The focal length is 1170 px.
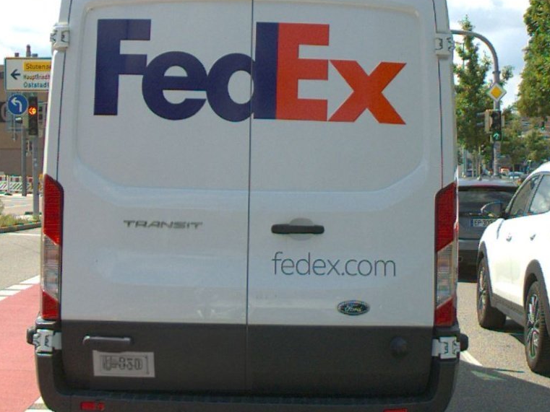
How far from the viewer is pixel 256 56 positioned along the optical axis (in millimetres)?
5237

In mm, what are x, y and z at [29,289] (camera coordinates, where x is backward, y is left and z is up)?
(-14818, 3108, -1008)

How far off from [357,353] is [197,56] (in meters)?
1.46

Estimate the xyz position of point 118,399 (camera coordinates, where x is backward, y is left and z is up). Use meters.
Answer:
(-5.16, 0.69, -0.81)

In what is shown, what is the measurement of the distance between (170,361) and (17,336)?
597 centimetres

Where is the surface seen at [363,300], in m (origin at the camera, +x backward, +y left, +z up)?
(-5.21, -0.40, -0.40)

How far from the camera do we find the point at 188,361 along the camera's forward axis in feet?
17.1

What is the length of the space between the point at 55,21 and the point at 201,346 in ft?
5.03

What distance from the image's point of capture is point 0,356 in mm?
9738

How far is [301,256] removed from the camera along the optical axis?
526 cm

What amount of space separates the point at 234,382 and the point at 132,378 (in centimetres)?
45

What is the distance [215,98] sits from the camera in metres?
5.25

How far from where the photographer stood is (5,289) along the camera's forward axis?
582 inches

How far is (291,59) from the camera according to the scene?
5.30 metres

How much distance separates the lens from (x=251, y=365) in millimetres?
5198

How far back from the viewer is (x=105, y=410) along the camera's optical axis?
526 cm

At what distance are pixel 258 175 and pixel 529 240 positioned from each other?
5.16 m

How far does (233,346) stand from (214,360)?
0.10m
